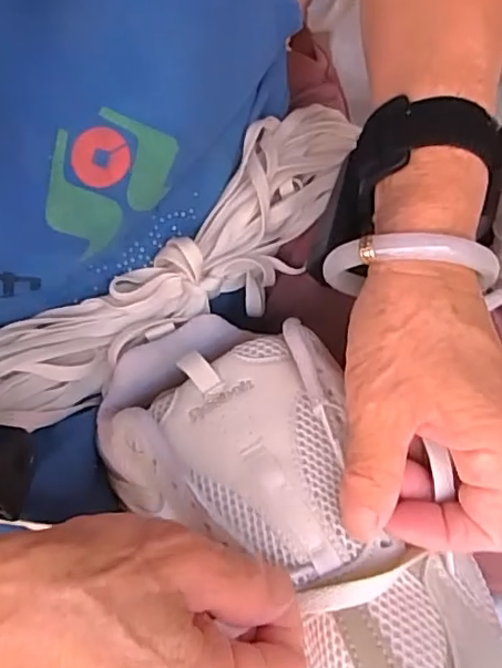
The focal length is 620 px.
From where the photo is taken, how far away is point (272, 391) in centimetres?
27.0

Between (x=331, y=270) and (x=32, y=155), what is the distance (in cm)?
12.8

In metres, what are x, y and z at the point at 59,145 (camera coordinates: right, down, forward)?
(-0.078, -0.076, 0.255)

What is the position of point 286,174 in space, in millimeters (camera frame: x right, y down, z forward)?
(19, -87, 344)

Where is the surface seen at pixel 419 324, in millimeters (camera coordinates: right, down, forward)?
(59, -3, 220)

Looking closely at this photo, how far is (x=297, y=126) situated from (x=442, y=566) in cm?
25.1

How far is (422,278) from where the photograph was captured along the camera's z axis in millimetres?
225

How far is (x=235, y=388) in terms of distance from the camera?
272mm

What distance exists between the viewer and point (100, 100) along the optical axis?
0.25 metres

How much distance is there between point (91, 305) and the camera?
1.074 feet

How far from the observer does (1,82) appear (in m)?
0.22

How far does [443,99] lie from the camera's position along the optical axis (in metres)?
0.25

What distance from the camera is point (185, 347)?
0.32 metres

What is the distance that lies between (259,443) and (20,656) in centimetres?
12.0

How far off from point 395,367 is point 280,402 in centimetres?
6.4

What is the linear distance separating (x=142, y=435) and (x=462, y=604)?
14.2 cm

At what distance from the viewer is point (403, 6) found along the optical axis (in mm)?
268
